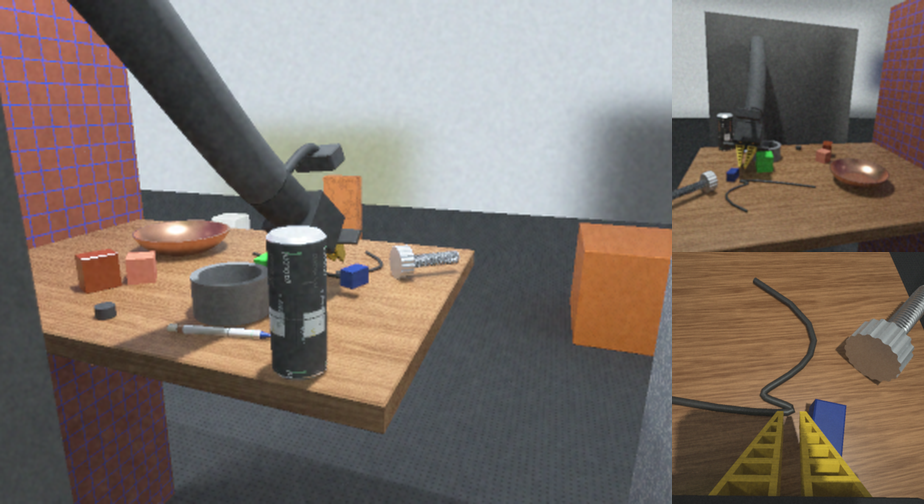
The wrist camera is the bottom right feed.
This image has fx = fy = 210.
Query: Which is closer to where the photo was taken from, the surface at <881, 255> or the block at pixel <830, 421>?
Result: the block at pixel <830, 421>
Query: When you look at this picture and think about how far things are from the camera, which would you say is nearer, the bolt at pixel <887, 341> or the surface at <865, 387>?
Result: the bolt at pixel <887, 341>
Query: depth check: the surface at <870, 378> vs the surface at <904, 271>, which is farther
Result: the surface at <904, 271>
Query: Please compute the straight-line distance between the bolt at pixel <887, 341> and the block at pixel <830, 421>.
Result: 0.068m
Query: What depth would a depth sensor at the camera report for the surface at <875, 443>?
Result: 0.164m
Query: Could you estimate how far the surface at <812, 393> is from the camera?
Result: 0.173m
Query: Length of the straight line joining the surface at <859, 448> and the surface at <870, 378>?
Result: 0.061m
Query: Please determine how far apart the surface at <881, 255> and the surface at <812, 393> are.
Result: 0.196m
